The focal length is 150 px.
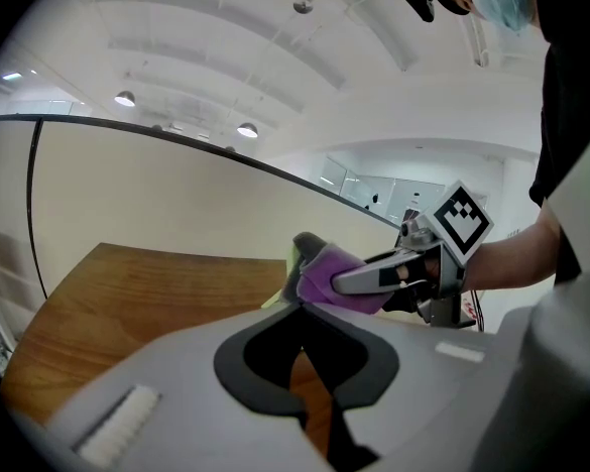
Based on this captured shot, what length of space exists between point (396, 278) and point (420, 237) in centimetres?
5.3

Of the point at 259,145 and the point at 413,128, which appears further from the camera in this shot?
the point at 259,145

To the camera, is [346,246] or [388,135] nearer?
[346,246]

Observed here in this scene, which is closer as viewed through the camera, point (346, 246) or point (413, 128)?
point (346, 246)

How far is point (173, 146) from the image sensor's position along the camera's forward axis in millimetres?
254

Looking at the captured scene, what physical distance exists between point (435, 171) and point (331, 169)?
2806 millimetres

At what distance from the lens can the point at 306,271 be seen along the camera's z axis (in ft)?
0.60

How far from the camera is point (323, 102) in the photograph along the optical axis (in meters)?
2.95

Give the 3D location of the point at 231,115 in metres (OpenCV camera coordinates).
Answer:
(-1.999, -3.674, 3.740)

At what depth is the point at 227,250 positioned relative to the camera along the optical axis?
0.40 m

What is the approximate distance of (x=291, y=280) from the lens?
214mm

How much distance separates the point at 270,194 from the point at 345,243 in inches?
17.06

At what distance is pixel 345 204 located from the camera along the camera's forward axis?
60.5cm

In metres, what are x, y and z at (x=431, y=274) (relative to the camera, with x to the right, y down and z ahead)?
(0.144, 0.043, 0.125)

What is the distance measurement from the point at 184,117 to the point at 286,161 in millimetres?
3830

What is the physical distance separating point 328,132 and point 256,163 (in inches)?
136.87

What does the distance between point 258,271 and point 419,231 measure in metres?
0.35

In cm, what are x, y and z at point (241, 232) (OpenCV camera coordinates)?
(-14.7, -0.9, 40.8)

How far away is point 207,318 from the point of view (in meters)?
0.20

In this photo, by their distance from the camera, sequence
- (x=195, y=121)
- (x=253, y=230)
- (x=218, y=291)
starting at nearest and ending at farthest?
(x=218, y=291), (x=253, y=230), (x=195, y=121)

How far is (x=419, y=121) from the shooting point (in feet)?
5.29

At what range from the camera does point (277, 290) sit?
0.33 metres

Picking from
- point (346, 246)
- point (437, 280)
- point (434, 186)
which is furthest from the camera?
point (434, 186)
